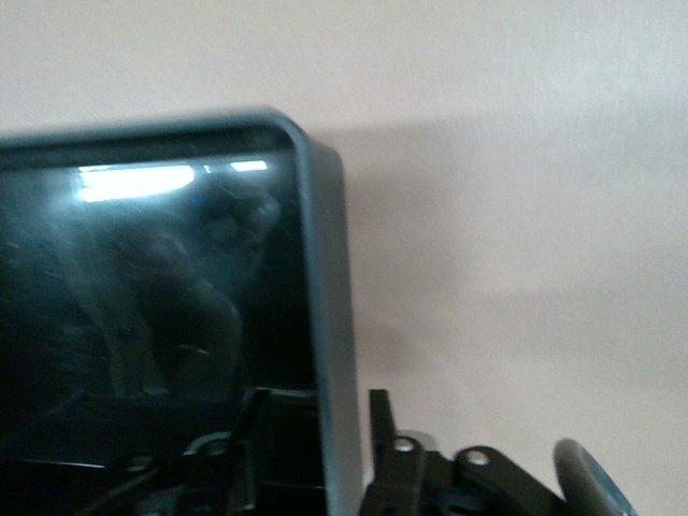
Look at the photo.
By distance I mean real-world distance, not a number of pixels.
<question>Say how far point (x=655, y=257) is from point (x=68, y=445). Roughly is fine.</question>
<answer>Approximately 37 cm.</answer>
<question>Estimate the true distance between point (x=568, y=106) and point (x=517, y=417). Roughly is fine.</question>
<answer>Approximately 17 cm.</answer>
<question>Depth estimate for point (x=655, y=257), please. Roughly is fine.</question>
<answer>Approximately 21 cm.</answer>
